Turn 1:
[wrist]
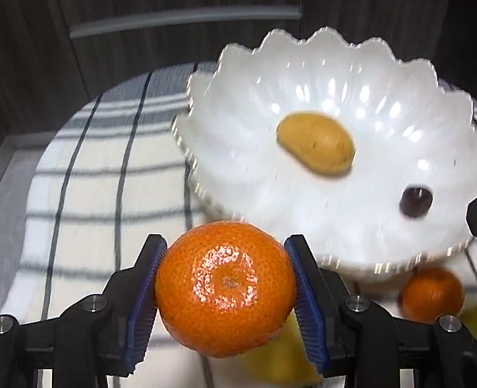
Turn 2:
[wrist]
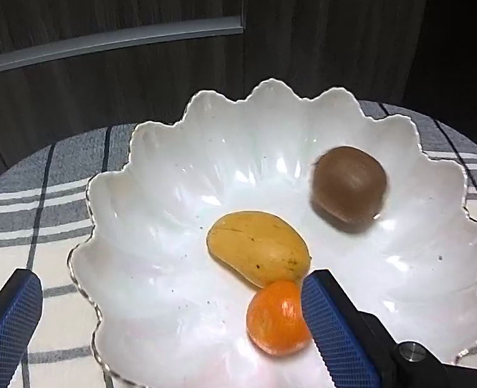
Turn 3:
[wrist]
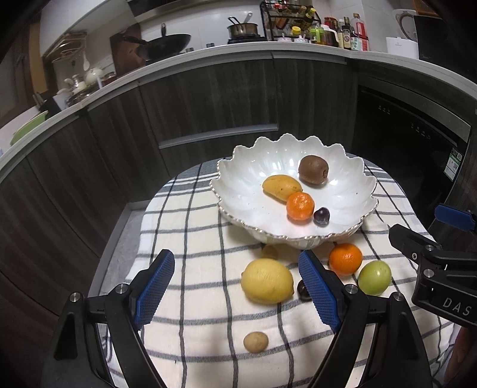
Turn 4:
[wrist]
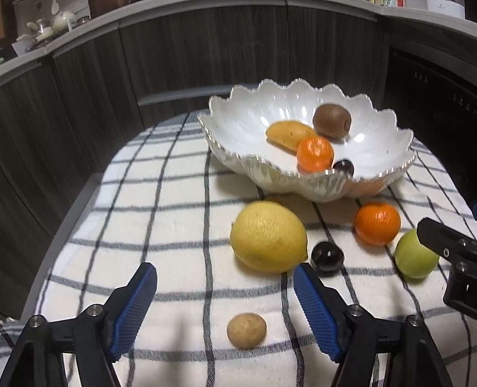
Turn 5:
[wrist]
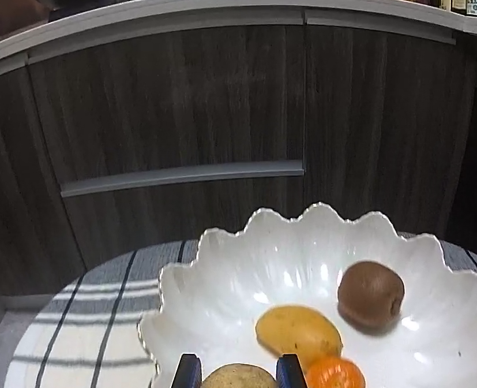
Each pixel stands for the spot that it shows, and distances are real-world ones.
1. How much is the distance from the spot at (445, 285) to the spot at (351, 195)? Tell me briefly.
It's about 580 millimeters.
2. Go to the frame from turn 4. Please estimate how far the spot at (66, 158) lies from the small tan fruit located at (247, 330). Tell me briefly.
Around 1081 millimeters.
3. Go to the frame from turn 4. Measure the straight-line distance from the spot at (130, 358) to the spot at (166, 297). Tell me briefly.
It's about 62 millimeters.
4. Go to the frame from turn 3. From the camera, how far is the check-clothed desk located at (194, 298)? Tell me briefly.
221 millimeters.
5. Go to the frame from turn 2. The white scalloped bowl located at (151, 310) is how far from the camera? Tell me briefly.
It's 250 millimeters away.
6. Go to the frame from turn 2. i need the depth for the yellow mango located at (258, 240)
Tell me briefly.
I'd estimate 260 millimeters.
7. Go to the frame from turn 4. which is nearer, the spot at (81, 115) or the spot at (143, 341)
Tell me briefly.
Going with the spot at (143, 341).
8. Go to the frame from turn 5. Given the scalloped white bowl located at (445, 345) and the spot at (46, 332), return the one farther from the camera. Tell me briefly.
I'd go with the spot at (46, 332).
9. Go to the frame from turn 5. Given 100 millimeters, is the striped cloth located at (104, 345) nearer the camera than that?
no
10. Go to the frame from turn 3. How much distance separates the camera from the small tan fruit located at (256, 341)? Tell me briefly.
That's 153 millimeters.
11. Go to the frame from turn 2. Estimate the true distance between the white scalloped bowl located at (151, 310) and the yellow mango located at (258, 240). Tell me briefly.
Best guess: 87 millimeters.
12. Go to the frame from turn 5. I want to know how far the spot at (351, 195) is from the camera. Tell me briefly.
850 millimeters or so.
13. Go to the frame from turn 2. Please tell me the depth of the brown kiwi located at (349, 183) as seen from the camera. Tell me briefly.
277 millimeters, roughly.
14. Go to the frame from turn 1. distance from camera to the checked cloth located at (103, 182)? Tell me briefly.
Somewhere near 293 millimeters.
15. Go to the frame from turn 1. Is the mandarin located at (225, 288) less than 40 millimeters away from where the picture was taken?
no
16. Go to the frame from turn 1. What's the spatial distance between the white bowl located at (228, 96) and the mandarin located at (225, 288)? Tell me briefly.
They're about 249 millimeters apart.
